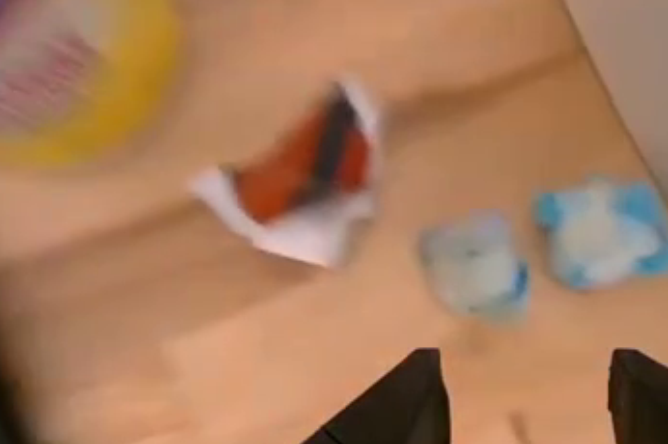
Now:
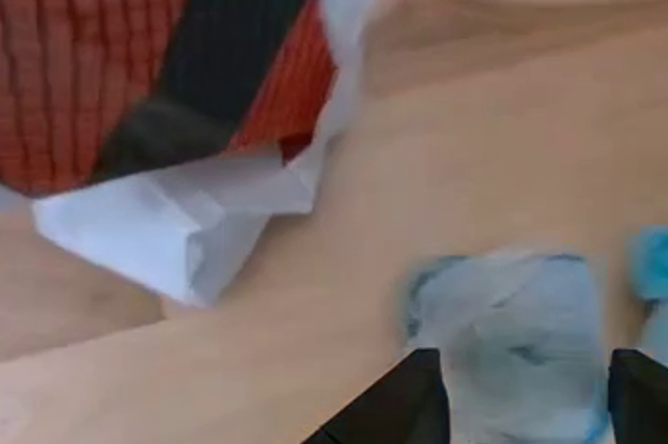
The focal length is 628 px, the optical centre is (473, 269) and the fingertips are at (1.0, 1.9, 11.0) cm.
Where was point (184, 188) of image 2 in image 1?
[313, 212]
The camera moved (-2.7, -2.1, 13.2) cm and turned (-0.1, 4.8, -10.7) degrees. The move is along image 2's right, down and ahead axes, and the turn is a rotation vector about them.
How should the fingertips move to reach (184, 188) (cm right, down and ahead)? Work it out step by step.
Same point in image 1: (313, 212)
Lens distortion: small
Corrected for the turn = (313, 212) rotated by (0.1, -4.8, 10.7) degrees = (270, 175)
Parallax in x = 270 - 184 = 86 px
Pixels from centre = 270 - 473 = -203 px
Depth = (focal length * move right - pixels from centre * move ahead) / parallax = (628 * (-2.7) - (-203) * 13.2) / 86 = (-1695.6 - (-2679.6)) / 86 = 984 / 86 = 11.4 cm
Right of the camera = (x - centre x) * depth / focal length = (184 - 473) * 11.4 / 628 = -5.2 cm
Down from the camera = (y - centre y) * depth / focal length = (188 - 269) * 11.4 / 628 = -1.5 cm
Offset = (right, down, depth) - fingertips = (-5.2, -1.5, 11.4) - (1.0, 1.9, 11.0) = (-6.2, -3.4, 0.4) cm
Is that point where the fingertips would close? no
